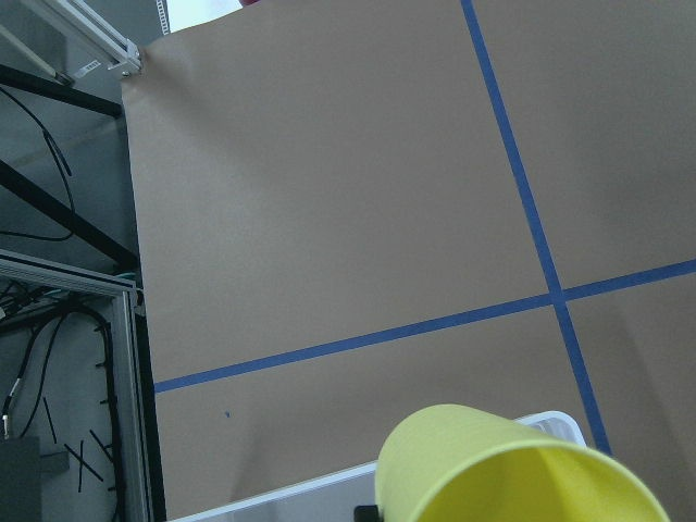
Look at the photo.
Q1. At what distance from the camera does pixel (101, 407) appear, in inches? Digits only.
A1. 53.4

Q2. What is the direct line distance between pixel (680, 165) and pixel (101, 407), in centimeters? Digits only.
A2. 140.5

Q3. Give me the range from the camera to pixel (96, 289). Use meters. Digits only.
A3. 1.319

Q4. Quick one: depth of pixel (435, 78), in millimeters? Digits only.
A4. 492

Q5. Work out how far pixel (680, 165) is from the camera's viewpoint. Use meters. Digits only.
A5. 0.416

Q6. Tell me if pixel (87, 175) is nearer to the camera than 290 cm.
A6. yes

